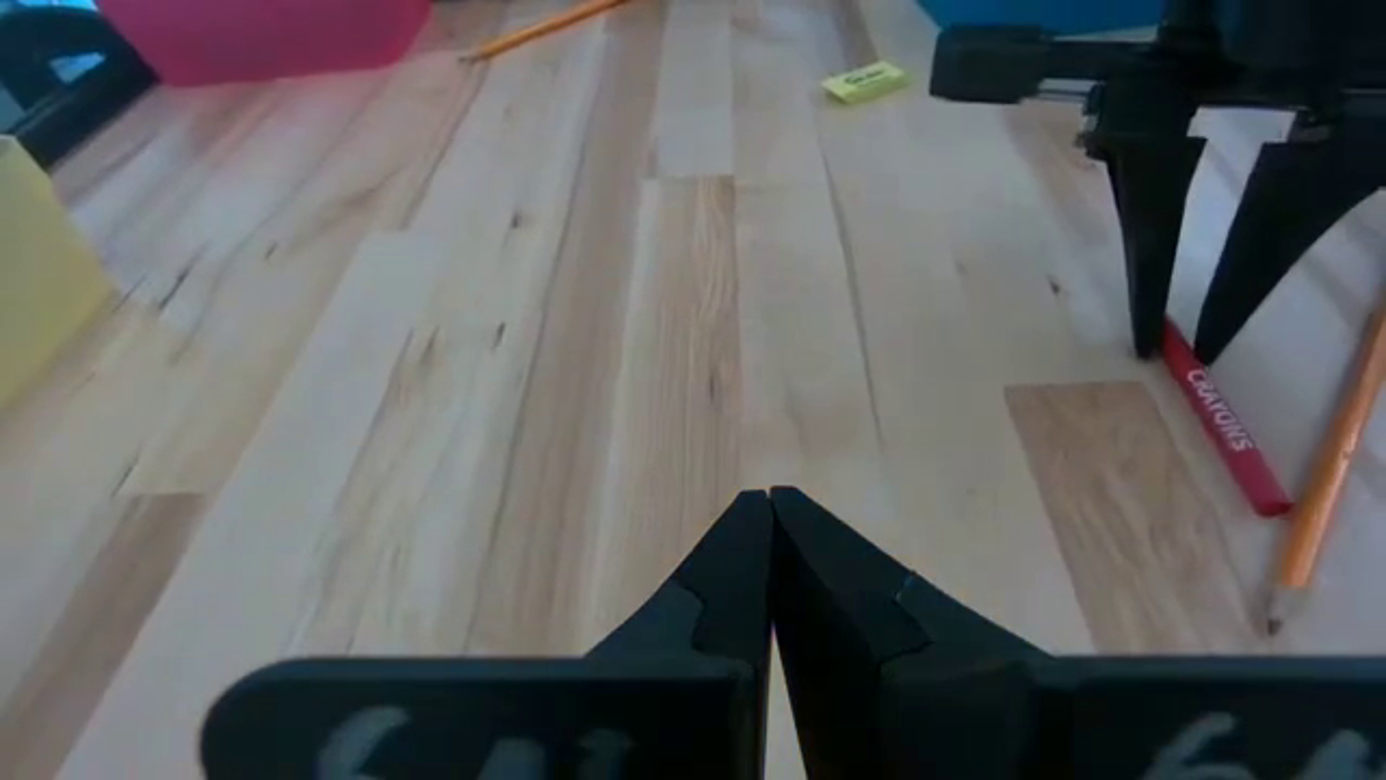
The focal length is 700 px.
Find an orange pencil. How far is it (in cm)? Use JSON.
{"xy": [1311, 518], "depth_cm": 19.1}
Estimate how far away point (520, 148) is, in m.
0.374
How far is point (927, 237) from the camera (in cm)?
29.2
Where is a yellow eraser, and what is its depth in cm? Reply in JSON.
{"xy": [873, 79], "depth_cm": 38.2}
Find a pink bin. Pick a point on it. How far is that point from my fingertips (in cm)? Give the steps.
Where the fingertips would meet: at (765, 519), depth ≈ 11.0 cm
Pink bin: at (213, 42), depth ≈ 45.1 cm
Forward = object depth - fingertip depth = 45.1 - 11.0 = 34.1 cm
Right of the fingertips ≈ -32.7 cm
Down from the fingertips ≈ -25.0 cm
Total distance = √(forward² + right² + down²) = √(34.1² + (-32.7)² + (-25.0)²) = 53.5 cm
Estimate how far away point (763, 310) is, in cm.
27.0
